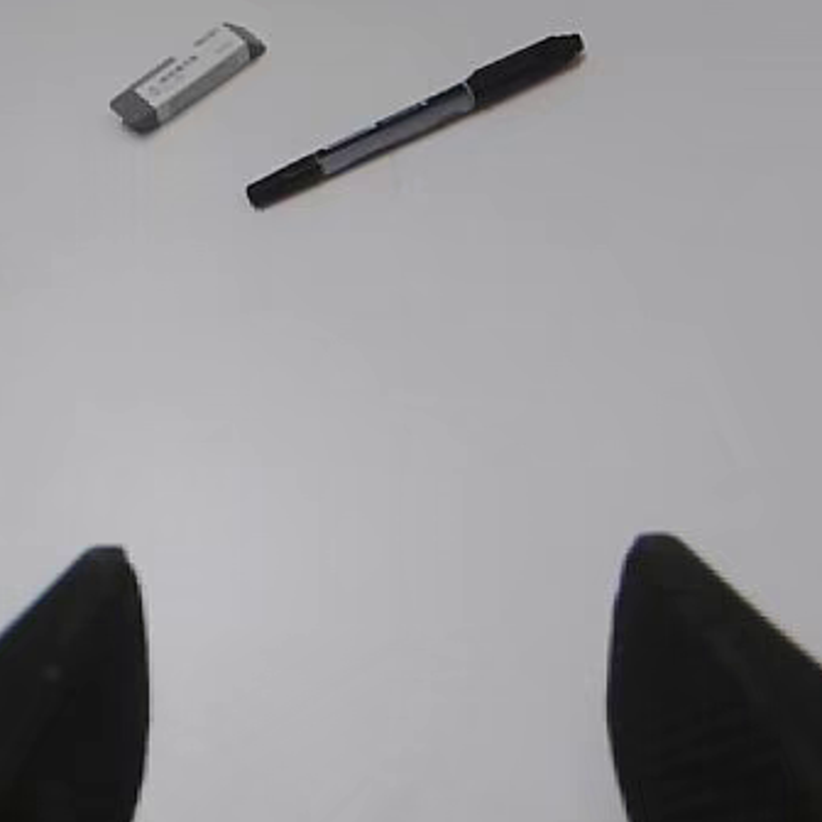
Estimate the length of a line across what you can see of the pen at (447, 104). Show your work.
Real span: about 13.8 cm
Endpoints: (247, 198), (582, 42)
Apparent span = sqrt((582 - 247)^2 + (198 - 42)^2) = 370 px
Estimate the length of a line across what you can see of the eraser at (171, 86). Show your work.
Real span: about 6.1 cm
Endpoints: (120, 123), (250, 32)
Apparent span = sqrt((250 - 120)^2 + (123 - 32)^2) = 159 px
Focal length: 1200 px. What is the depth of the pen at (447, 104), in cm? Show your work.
Distance = focal length * real span / apparent span = 1200 * 13.8 / 370 = 44.8 cm
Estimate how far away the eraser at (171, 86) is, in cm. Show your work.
Distance = focal length * real span / apparent span = 1200 * 6.1 / 159 = 46.0 cm
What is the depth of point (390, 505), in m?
0.363
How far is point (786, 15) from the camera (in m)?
0.456
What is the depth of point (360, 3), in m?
0.471
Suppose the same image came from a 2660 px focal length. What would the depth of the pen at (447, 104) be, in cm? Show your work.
Distance = focal length * real span / apparent span = 2660 * 13.8 / 370 = 99.2 cm
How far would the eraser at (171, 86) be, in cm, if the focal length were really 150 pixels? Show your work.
Distance = focal length * real span / apparent span = 150 * 6.1 / 159 = 5.8 cm
